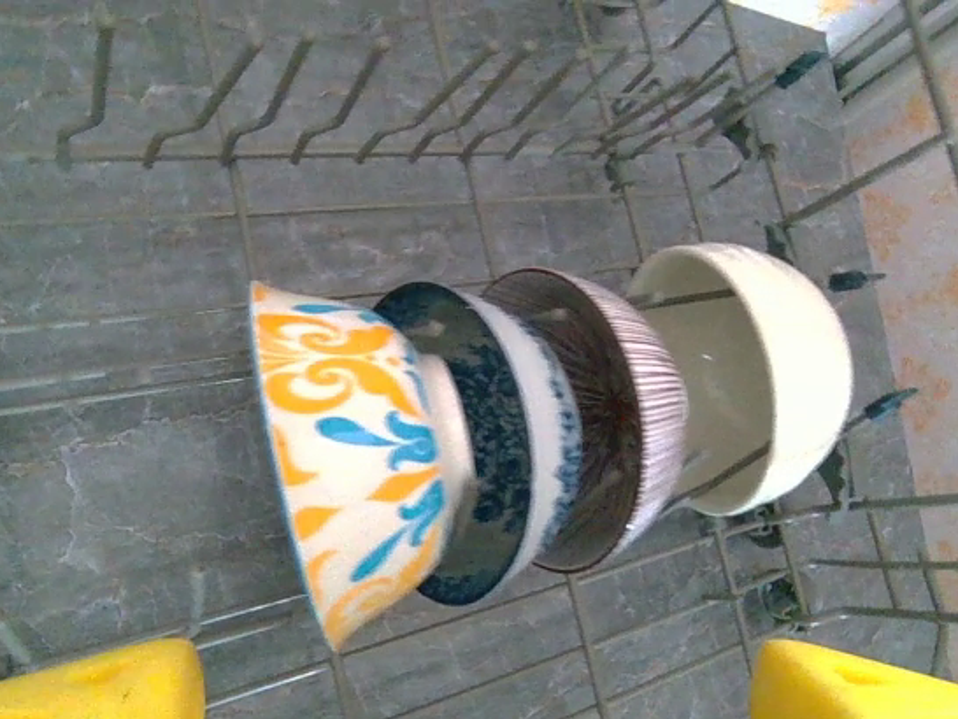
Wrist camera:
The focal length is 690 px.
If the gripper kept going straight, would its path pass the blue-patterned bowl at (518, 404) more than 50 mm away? No.
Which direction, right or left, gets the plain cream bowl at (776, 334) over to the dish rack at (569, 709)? Left.
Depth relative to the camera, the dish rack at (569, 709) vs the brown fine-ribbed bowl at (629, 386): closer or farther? Farther.
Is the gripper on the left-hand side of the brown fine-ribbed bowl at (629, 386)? Yes.
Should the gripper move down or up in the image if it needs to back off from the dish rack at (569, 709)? Up.
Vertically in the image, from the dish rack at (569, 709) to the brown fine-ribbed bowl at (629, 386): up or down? Up.
